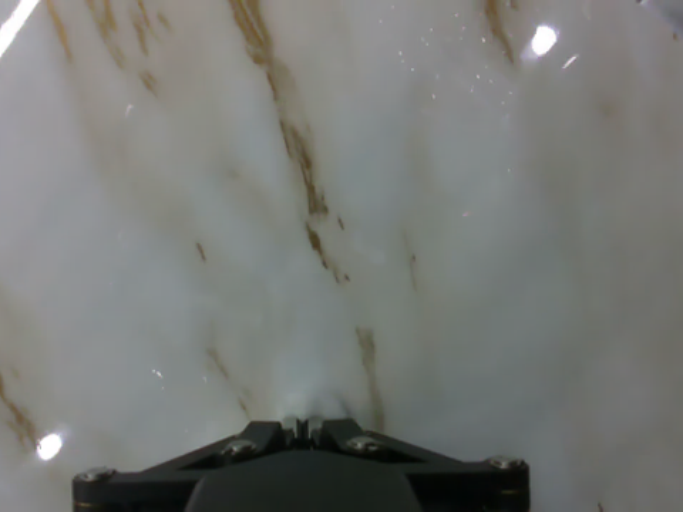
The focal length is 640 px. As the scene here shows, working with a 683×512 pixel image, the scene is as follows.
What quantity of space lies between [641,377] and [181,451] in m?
0.187

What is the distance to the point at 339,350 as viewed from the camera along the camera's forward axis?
0.262m

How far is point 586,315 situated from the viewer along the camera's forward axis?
0.856ft

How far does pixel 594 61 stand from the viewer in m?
0.256

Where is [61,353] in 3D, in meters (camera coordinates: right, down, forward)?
(-0.115, 0.040, 0.261)

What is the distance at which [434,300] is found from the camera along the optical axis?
261 mm

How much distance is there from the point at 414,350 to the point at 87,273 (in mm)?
137

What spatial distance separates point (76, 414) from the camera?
0.263 metres

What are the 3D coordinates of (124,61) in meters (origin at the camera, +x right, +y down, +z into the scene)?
(-0.087, -0.078, 0.255)

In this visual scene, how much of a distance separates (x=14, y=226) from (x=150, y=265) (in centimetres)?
5.8

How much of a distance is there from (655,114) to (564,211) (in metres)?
0.051

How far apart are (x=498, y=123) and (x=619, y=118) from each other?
0.153ft

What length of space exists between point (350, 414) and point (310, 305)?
0.155 ft

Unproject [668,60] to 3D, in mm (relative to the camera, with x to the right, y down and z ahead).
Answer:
(127, -76, 257)

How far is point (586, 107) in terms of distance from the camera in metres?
0.257

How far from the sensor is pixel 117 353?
0.858 ft

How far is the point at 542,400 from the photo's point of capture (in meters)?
0.263

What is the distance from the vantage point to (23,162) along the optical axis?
0.257 meters
